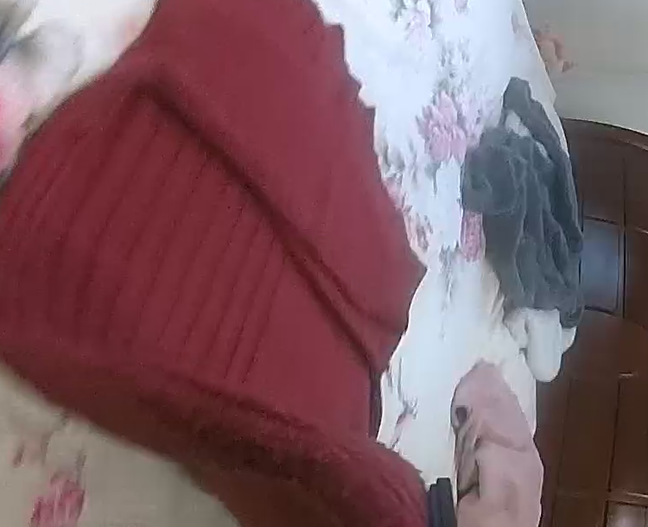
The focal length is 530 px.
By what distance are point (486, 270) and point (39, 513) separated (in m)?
0.97

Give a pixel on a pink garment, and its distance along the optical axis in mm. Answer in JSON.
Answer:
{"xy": [498, 454], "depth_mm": 907}

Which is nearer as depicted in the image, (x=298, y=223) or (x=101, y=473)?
(x=101, y=473)

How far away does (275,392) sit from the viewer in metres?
0.40

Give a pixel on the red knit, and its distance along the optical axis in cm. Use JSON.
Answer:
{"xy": [205, 256], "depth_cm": 33.2}

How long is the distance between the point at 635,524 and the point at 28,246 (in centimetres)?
147.5

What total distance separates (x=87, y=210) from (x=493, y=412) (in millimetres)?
882

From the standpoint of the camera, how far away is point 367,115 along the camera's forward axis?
0.58m

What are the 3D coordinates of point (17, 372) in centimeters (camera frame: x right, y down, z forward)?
(-13.8, 4.1, 20.4)

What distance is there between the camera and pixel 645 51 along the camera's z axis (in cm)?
181.0

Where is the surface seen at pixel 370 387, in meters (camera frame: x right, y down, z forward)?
(0.049, 0.133, 0.557)

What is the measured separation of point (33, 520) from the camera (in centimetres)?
20.2

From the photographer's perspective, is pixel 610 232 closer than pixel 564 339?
No

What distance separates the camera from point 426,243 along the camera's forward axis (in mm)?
727

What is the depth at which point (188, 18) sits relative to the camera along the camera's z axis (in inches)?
11.93

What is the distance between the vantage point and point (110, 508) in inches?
9.71

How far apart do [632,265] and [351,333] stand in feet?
4.38

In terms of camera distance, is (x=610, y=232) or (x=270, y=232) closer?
(x=270, y=232)

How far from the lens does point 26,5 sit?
19.8 cm
